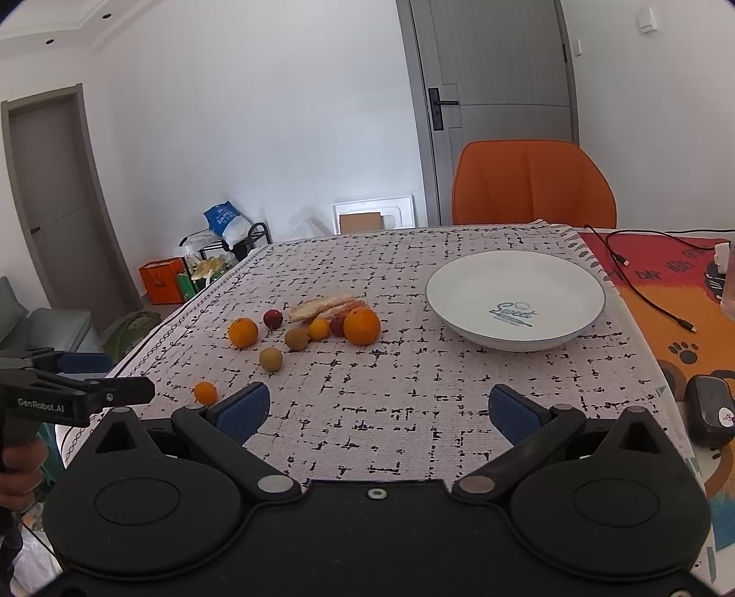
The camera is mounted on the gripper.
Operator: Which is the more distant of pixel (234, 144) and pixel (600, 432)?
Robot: pixel (234, 144)
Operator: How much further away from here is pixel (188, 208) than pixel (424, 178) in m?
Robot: 0.36 meters
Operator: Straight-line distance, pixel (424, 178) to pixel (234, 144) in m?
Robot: 1.20 meters
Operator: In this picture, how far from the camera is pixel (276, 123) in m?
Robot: 1.76 meters
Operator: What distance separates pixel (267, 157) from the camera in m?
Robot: 1.88 meters
